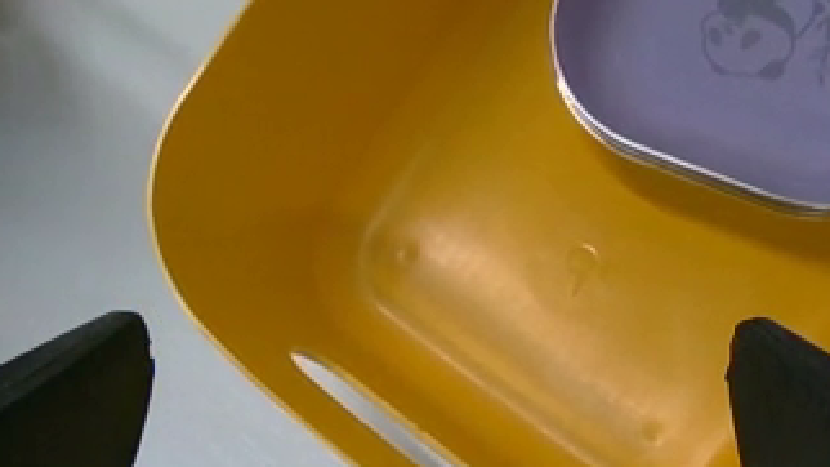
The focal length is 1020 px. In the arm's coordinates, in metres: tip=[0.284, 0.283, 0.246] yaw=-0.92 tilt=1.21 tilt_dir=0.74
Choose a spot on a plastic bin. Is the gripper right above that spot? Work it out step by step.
Plastic bin: at (478, 295)
Spot straight below the gripper: (598, 463)
Error right in the picture ≈ -0.043 m
Error up in the picture ≈ 0.062 m
Picture right, in the arm's axes = (cos(yaw), sin(yaw)) = (cos(-0.92), sin(-0.92)) = (0.606, -0.796)
Picture up, in the arm's axes = (-sin(yaw), cos(yaw)) = (0.796, 0.606)
Move = error right · picture right + error up · picture up = -0.043 · (0.606, -0.796) + 0.062 · (0.796, 0.606) = (0.023, 0.072) m
Target = tip + move = (0.284, 0.283) + (0.023, 0.072) = (0.307, 0.355) m
Distance to move = √(0.023² + 0.072²) = 0.076 m
Lined up (within 0.02 m)? 0.076 ≥ 0.02, so no
